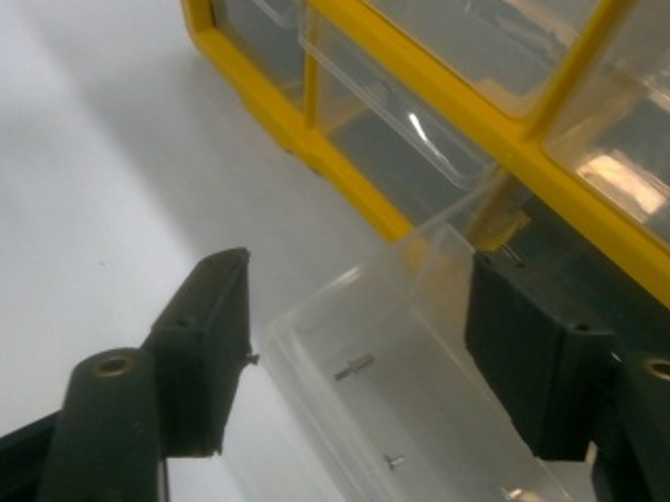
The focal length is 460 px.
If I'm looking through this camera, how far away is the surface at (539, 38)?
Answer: 14.6 centimeters
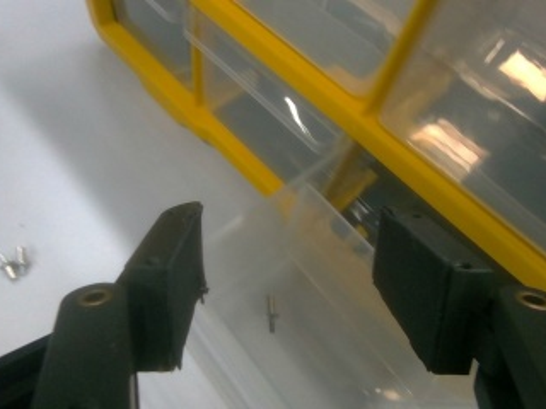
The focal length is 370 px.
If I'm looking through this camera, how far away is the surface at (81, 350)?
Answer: 5.4 centimeters
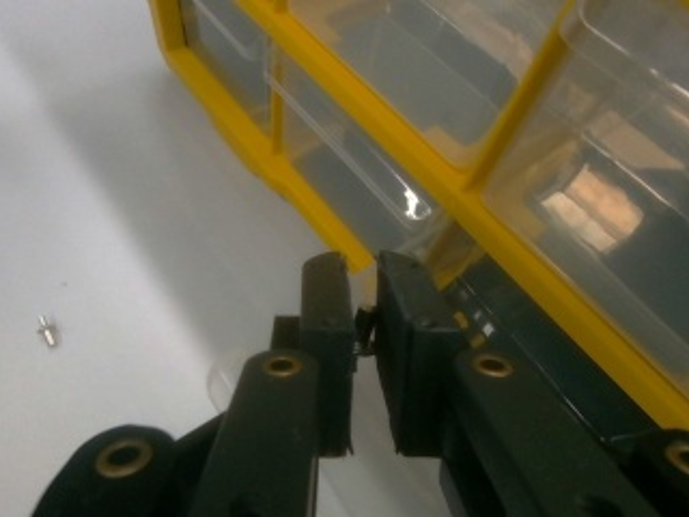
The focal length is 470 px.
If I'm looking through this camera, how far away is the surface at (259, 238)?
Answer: 29.1 centimeters
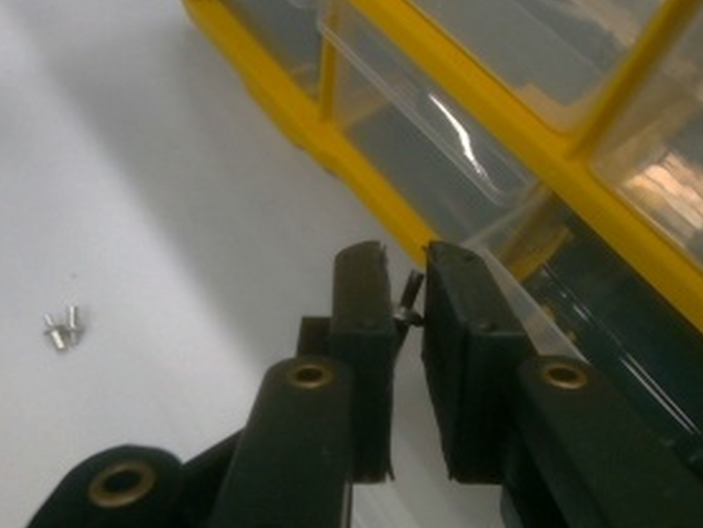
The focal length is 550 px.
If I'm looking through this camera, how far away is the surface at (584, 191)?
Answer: 16.9 centimeters
